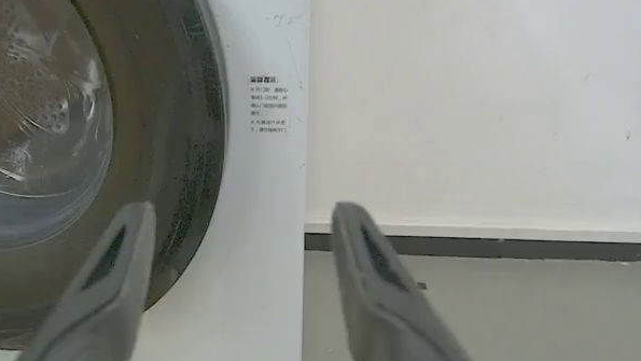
Query: how about the dark skirting strip at (x=571, y=246), is it farther than 49 cm from the camera
True or false?
Result: true
Query: how about point (x=28, y=26), is it farther than 70 cm from the camera
True or false?
Result: false
Query: how about point (x=402, y=41), is it farther than 130 cm from the camera
True or false?
Result: false
Query: how about point (x=450, y=93), is it farther than 60 cm from the camera
True or false?
Result: true
Query: how about point (x=56, y=126), is it farther than 23 cm from the camera
True or false?
Result: true
Query: how about point (x=598, y=57), is it farther than 200 cm from the camera
True or false?
Result: false
